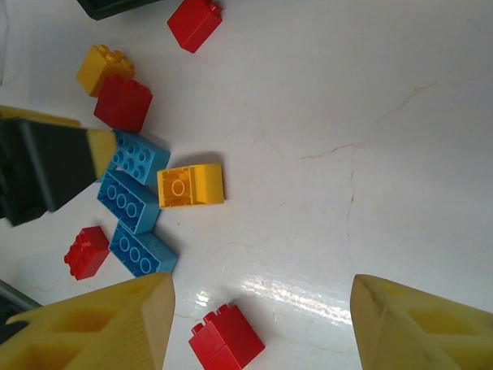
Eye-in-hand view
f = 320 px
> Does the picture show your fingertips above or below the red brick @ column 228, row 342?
above
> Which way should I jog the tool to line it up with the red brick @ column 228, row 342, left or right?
left
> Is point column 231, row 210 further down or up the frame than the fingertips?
up
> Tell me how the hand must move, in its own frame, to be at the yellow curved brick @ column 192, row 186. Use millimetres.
54 mm to the left / 46 mm down / 146 mm forward
